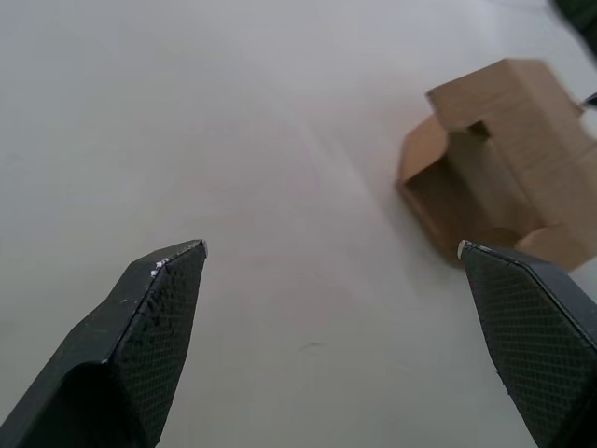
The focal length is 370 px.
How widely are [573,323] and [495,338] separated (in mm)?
25

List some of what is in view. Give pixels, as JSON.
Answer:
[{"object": "box", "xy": [504, 168]}]

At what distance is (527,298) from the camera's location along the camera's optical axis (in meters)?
0.071

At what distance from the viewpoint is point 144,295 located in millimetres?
64

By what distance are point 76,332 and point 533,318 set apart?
3.18 inches

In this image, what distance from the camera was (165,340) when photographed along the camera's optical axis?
72 mm

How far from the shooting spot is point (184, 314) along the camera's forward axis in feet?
0.270

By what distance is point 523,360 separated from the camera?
7.2cm

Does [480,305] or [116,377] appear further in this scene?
[480,305]

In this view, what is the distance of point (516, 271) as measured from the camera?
7.5 cm

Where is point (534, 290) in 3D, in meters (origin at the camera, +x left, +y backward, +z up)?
(-0.044, -0.069, -0.013)

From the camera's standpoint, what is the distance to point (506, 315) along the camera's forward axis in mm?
79

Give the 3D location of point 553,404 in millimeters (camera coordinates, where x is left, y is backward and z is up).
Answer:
(-44, -63, -31)

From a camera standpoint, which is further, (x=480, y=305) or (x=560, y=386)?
(x=480, y=305)

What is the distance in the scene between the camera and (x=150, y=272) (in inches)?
2.74

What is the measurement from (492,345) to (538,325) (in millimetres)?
20
